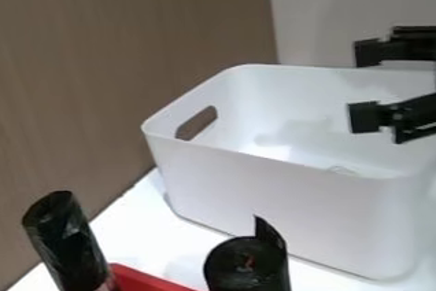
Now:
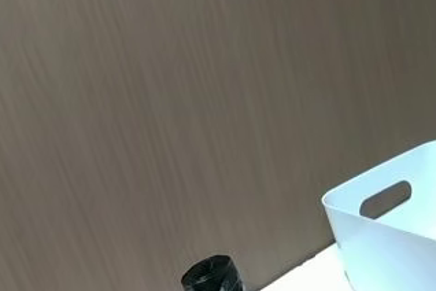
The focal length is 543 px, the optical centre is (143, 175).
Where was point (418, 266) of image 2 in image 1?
[235, 180]
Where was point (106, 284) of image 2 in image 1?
out of view
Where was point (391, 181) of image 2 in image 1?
[200, 107]
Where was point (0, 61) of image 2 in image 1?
out of view
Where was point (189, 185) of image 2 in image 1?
[6, 123]
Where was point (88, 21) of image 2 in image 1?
out of view
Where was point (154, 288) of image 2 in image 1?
out of view
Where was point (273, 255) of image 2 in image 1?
[95, 189]
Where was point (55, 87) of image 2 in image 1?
out of view
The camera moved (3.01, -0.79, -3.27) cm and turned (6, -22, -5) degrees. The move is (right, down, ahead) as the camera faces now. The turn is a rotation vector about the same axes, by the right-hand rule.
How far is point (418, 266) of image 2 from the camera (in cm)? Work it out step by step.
Same point in image 1: (235, 180)
Lens distortion: small
Without the rotation = (235, 180) rotated by (-6, 22, 5) degrees = (475, 263)
Disparity in x = 475 - 418 = 57 px
Pixels from centre = 475 - 143 = 332 px
Depth = (focal length * move right - pixels from centre * move ahead) / disparity = (543 * 3.01 - 332 * (-3.27)) / 57 = (1634.43 - (-1085.64)) / 57 = 2720.07 / 57 = 47.7 cm
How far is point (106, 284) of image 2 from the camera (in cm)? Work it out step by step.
Same point in image 1: out of view, so can't triangulate
Estimated depth ~ 58.5 cm
